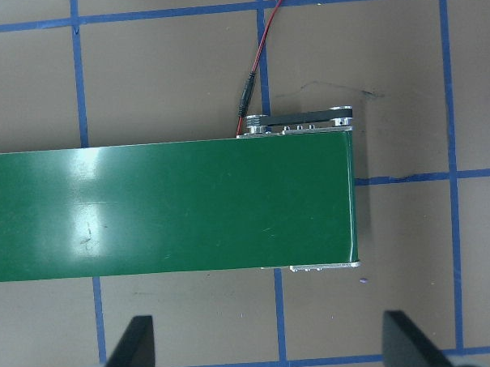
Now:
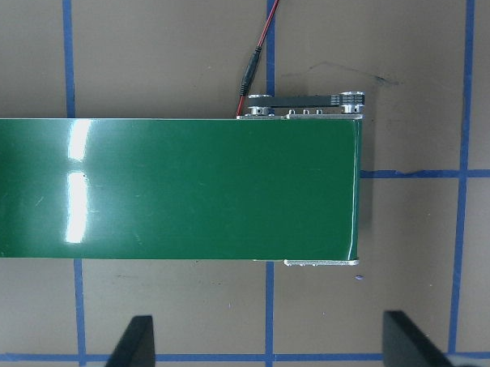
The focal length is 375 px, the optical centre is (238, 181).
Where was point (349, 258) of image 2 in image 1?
[351, 260]
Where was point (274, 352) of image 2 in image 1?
[288, 358]
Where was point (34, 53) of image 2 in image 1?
[49, 92]
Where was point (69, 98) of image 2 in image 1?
[82, 130]
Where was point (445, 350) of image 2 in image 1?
[453, 347]
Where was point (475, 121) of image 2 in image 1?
[459, 126]
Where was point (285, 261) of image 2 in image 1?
[291, 267]
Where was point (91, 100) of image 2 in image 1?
[102, 130]
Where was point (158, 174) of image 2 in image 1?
[167, 193]
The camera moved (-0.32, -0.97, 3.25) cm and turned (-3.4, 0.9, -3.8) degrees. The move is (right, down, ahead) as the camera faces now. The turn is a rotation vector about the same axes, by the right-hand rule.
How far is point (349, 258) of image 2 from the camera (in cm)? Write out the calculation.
In image 1: (351, 260)
Lens distortion: small
With the camera's turn undone = (351, 260) rotated by (3.4, -0.9, 3.8) degrees = (339, 244)
Shift in y = 244 - 258 = -14 px
Pixels from centre = 244 - 181 = 63 px
Depth = (focal length × move down - pixels from centre × move ahead) / shift = (375 × (-0.97) - 63 × 3.25) / (-14) = (-363.75 - 204.75) / (-14) = -568.5 / (-14) = 40.6 cm
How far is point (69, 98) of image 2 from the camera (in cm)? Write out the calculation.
In image 1: (82, 130)
Lens distortion: small
With the camera's turn undone = (82, 130) rotated by (3.4, -0.9, 3.8) degrees = (78, 96)
Shift in x = 78 - 69 = 9 px, too small to triangulate
Depth by eye ≈ 45.5 cm
